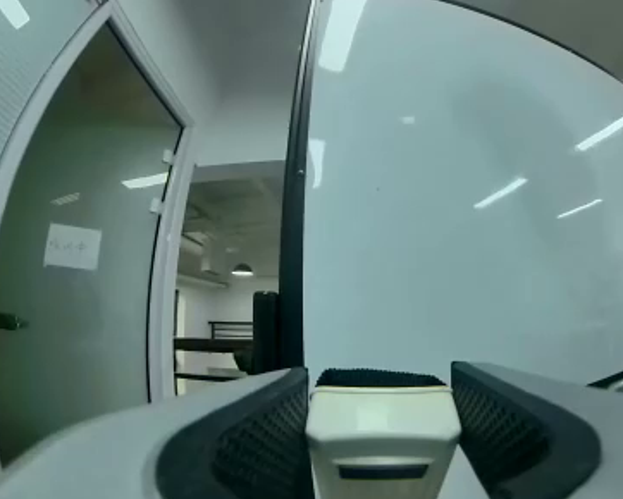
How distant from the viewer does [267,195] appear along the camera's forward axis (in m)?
4.09

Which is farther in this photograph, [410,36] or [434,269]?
[410,36]

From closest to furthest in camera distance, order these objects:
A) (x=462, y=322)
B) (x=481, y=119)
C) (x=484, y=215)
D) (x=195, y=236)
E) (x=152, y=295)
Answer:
1. (x=462, y=322)
2. (x=484, y=215)
3. (x=481, y=119)
4. (x=152, y=295)
5. (x=195, y=236)

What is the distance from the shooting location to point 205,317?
4525mm

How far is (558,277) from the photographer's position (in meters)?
0.21

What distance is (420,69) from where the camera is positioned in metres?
0.29

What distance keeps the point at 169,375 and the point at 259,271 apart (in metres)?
3.04

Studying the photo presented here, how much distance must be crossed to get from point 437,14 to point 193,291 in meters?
5.04

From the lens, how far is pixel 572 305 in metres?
0.20

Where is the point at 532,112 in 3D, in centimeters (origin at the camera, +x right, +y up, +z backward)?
(32.5, 21.4, -27.4)

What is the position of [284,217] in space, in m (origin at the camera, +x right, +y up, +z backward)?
(-0.024, 0.029, -0.238)

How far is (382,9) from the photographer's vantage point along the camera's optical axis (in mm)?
328

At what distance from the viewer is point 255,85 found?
1.85 m

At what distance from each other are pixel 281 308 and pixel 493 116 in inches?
13.99

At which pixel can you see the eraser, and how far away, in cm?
(374, 484), 6.6 cm

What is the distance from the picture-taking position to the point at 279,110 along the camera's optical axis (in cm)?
176.2

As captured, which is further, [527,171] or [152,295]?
[152,295]

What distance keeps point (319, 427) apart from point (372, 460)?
19mm
